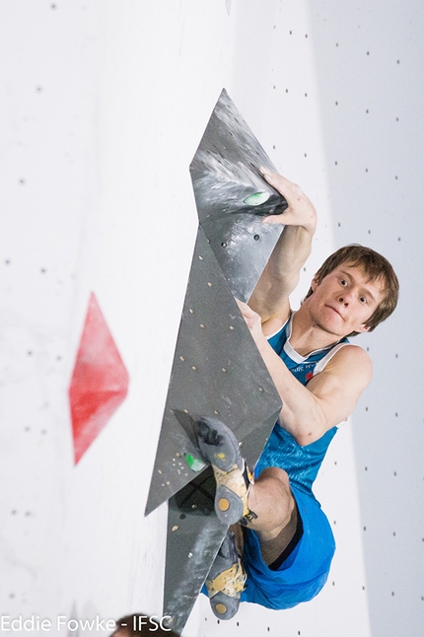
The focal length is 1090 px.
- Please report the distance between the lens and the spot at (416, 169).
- about 402 cm
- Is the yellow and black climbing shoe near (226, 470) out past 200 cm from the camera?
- yes
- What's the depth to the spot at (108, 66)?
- about 168 cm
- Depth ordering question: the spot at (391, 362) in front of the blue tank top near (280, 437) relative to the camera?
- no
